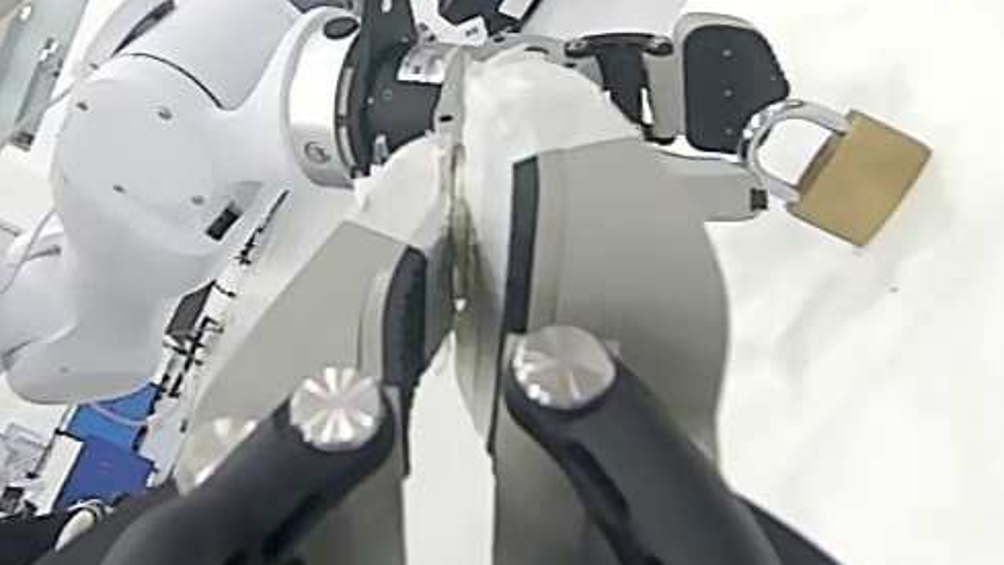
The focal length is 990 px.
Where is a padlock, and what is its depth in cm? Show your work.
Pixel: (865, 173)
Endpoints: (800, 219), (853, 114)
Size in pixels = √((853 − 800)² + (219 − 114)²) = 118 px
Physical size ≈ 4.3 cm
Depth = focal length × physical size / size in pixels = 990 × 4.3 / 118 = 36.1 cm
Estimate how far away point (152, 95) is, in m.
0.408
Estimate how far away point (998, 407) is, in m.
0.275
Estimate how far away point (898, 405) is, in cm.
31.3
